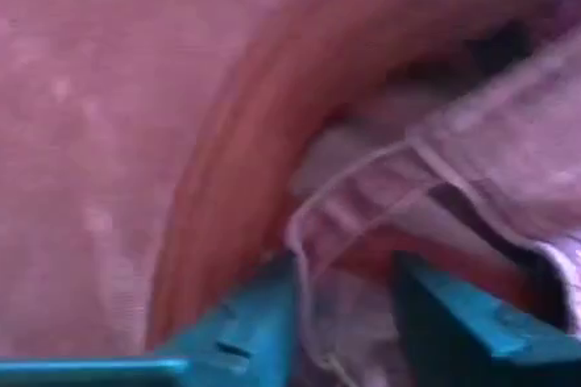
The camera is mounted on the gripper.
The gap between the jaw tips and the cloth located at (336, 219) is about 1.3 cm.
